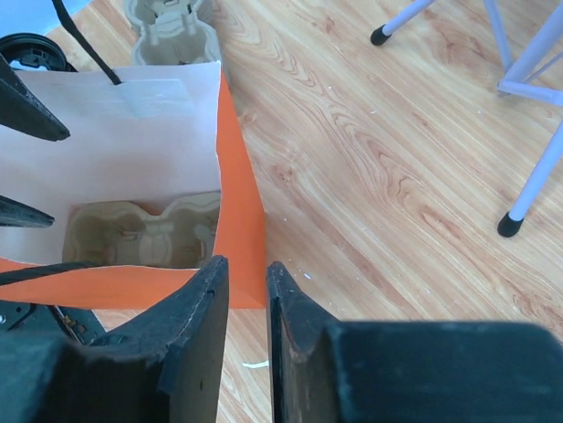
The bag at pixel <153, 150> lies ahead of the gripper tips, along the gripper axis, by 6.2 inches.
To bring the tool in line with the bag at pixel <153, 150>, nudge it left.
